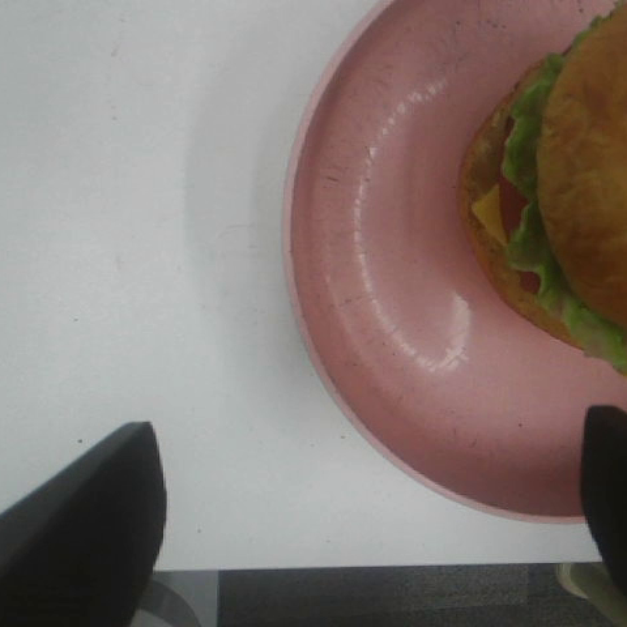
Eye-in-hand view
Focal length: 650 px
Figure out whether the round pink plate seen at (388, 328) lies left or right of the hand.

right

